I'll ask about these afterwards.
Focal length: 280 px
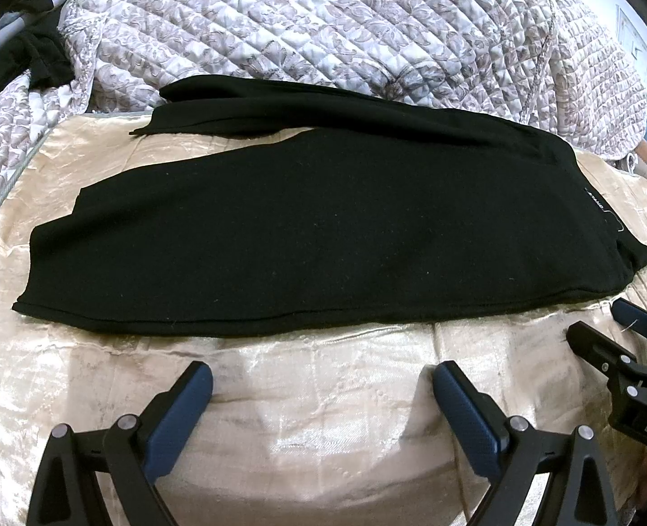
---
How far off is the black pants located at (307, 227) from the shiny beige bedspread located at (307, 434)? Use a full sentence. In the real scene, the shiny beige bedspread located at (307, 434) and the black pants located at (307, 227) are separated by 102mm, point to point.
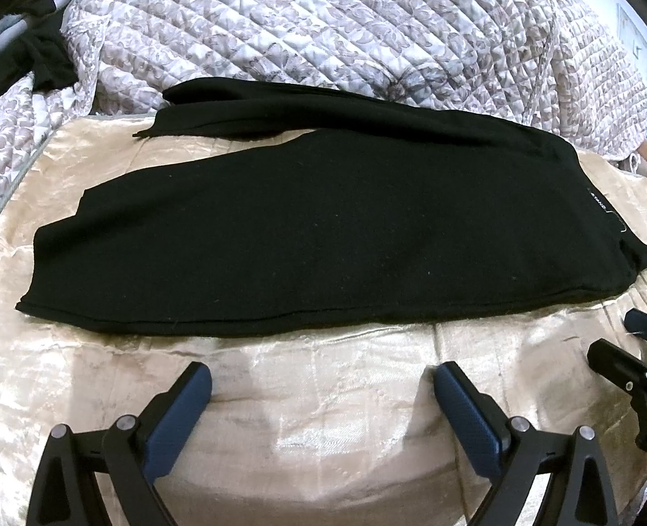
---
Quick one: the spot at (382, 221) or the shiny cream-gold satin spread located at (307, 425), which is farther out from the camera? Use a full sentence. Measured from the camera, the farther of the shiny cream-gold satin spread located at (307, 425) and the spot at (382, 221) is the spot at (382, 221).
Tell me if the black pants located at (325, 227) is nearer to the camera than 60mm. no
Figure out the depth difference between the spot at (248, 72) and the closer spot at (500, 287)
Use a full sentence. Taking the spot at (500, 287) as the reference, the spot at (248, 72) is farther away by 184mm.
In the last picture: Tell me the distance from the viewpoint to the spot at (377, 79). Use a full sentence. The photo places the spot at (377, 79) at a depth of 326mm.
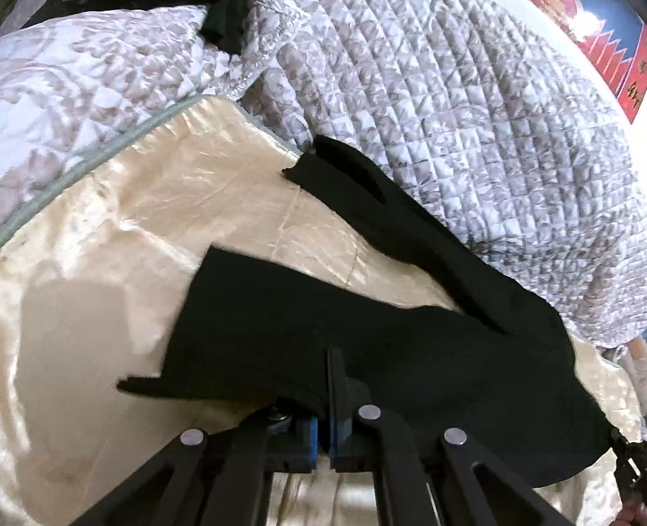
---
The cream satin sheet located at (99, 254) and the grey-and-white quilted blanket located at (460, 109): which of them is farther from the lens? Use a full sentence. Of the cream satin sheet located at (99, 254) and the grey-and-white quilted blanket located at (460, 109), the one farther from the camera is the grey-and-white quilted blanket.
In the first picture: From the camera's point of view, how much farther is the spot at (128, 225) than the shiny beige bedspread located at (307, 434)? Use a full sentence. Subtracting the depth of the shiny beige bedspread located at (307, 434) from that of the spot at (128, 225) gives 66mm.
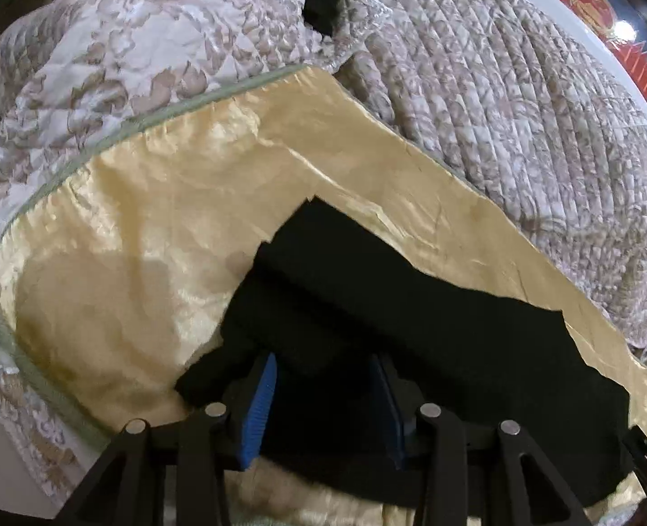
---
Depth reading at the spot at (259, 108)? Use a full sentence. Measured from the camera, the spot at (259, 108) is 230mm away.
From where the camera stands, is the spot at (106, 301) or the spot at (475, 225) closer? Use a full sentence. In this photo, of the spot at (106, 301) and the spot at (475, 225), the one closer to the camera is the spot at (106, 301).
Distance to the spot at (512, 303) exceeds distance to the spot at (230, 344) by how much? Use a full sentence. Seen from the camera, the spot at (512, 303) lies further off than the spot at (230, 344) by about 102mm.
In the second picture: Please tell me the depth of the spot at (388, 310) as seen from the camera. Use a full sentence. The camera is separated from the spot at (388, 310) by 114mm.
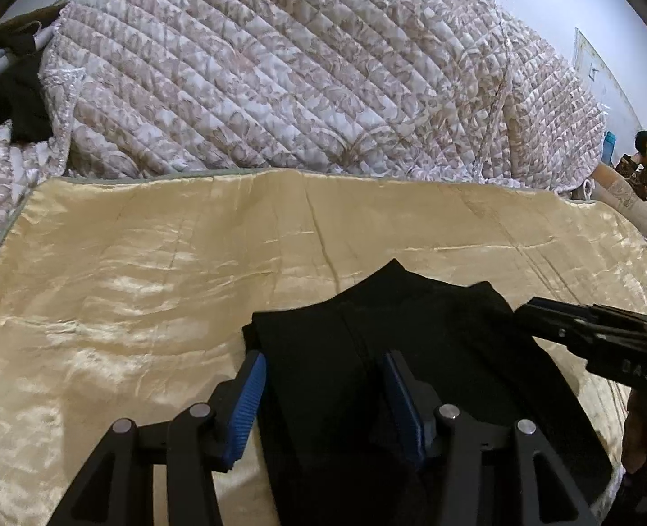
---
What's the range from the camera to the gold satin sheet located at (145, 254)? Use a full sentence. The estimated depth of the gold satin sheet located at (145, 254) from the camera is 225mm.
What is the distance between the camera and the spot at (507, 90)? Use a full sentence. Seen from the camera, the spot at (507, 90) lies at a depth of 368mm.
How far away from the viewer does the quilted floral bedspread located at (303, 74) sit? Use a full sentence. The z-distance from the camera to the quilted floral bedspread located at (303, 74) is 347mm.
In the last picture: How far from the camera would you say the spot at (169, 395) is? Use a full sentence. The spot at (169, 395) has a depth from the camera of 137mm.
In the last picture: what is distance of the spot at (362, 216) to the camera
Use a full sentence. Measured from the camera, the spot at (362, 216) is 310mm away.
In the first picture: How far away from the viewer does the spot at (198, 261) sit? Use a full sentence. As far as I can tell, the spot at (198, 261) is 135mm from the camera.
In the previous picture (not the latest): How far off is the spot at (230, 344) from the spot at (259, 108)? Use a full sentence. The distance separating the spot at (259, 108) and the spot at (230, 344) is roughly 220mm.
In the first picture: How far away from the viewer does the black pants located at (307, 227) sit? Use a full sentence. Measured from the camera, the black pants located at (307, 227) are 149mm away.
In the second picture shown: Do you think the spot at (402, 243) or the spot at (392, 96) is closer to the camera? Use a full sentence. Of the two, the spot at (402, 243) and the spot at (392, 96), the one nearest the camera is the spot at (402, 243).
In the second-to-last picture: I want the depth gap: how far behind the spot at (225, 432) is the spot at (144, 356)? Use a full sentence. The spot at (144, 356) is more remote from the camera than the spot at (225, 432) by 25mm.
